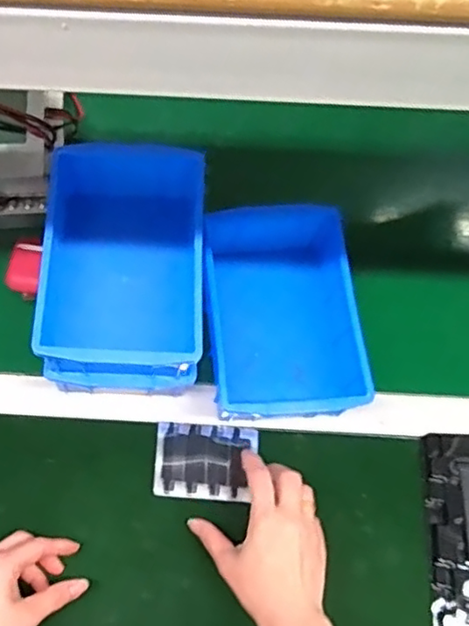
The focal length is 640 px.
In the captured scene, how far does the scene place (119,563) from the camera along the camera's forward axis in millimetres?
544

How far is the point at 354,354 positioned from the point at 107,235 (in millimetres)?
258

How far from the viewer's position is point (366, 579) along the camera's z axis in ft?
1.96

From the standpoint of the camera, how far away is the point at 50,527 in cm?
55.2

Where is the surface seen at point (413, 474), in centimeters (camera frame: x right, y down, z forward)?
(16.6, 15.6, 63.4)

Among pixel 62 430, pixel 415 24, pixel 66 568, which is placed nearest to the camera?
pixel 415 24

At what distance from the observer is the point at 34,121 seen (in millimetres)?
643

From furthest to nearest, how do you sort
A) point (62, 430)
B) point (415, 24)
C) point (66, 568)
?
point (62, 430) → point (66, 568) → point (415, 24)

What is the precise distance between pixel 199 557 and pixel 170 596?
42mm

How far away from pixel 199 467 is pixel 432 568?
0.750 feet

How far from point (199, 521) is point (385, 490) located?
186 mm

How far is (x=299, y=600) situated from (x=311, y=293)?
29.4 centimetres

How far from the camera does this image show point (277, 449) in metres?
0.63

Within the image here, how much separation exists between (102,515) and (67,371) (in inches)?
5.47

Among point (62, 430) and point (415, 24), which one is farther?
point (62, 430)

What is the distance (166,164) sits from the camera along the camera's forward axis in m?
0.61

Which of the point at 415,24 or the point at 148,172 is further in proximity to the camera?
the point at 148,172

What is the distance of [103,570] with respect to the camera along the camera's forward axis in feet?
1.77

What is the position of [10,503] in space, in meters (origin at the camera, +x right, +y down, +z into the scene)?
(-0.207, 0.177, 0.555)

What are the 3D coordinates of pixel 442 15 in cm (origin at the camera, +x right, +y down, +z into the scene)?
(6.7, -9.8, 24.2)

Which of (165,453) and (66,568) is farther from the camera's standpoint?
(165,453)

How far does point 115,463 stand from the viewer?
586 millimetres

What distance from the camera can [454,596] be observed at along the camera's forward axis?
59.0 centimetres
